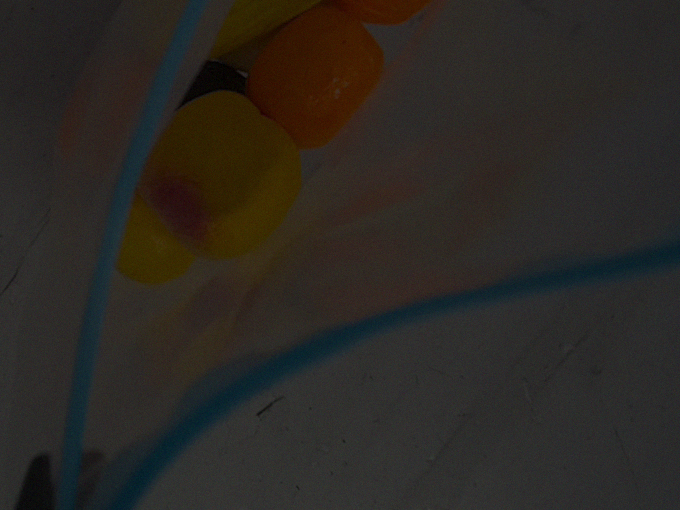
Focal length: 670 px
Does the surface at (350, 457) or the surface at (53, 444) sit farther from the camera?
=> surface at (350, 457)
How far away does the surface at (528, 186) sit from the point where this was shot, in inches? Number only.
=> 18.4
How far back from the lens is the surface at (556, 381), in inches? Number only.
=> 18.2
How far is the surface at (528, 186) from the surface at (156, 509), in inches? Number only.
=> 10.8
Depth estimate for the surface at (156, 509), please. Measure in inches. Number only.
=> 14.9
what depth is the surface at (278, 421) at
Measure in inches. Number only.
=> 16.0
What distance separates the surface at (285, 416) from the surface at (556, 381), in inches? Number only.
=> 6.0
